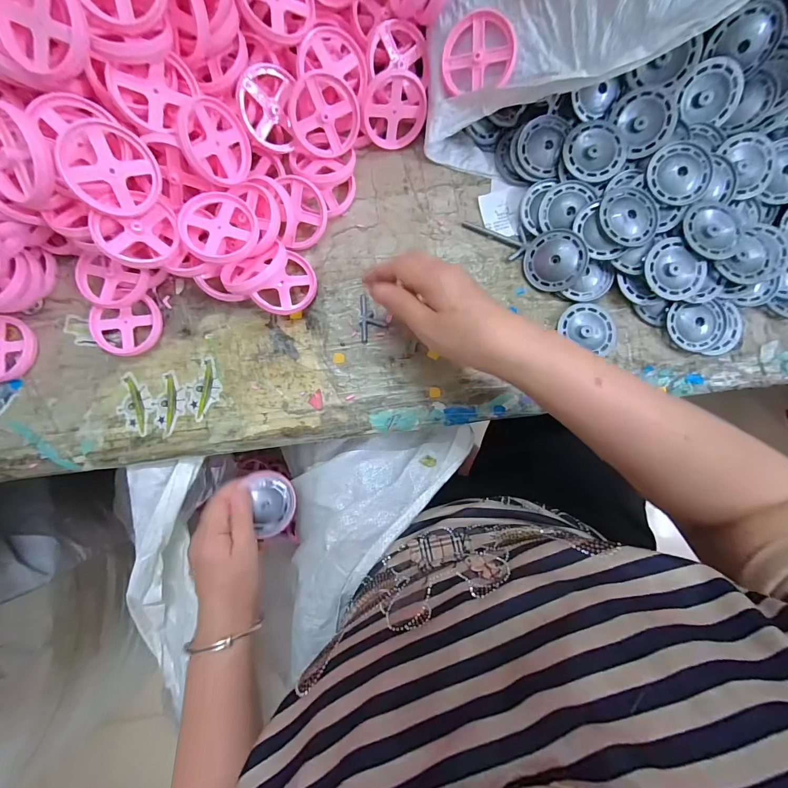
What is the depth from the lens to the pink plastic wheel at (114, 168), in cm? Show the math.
Edge pixels: (56, 166), (159, 167)
True span parallel to the image plane: about 8.2 cm
Span in the image = sqrt((159 - 56)^2 + (167 - 166)^2) = 103 px
Focal length: about 370 px
Depth = focal length * true span / span in the image = 370 * 8.2 / 103 = 29.5 cm
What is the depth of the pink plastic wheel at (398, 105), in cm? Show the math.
Edge pixels: (394, 70), (394, 150)
True span parallel to the image plane: about 7.7 cm
Span in the image = 150 - 70 = 80 px
Depth = focal length * true span / span in the image = 370 * 7.7 / 80 = 35.6 cm
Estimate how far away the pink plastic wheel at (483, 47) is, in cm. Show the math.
Edge pixels: (477, 9), (477, 91)
True span parallel to the image plane: about 7.2 cm
Span in the image = 91 - 9 = 82 px
Depth = focal length * true span / span in the image = 370 * 7.2 / 82 = 32.5 cm
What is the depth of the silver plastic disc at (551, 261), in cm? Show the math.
Edge pixels: (522, 261), (588, 261)
True span parallel to the image plane: about 6.5 cm
Span in the image = 588 - 522 = 66 px
Depth = focal length * true span / span in the image = 370 * 6.5 / 66 = 36.4 cm
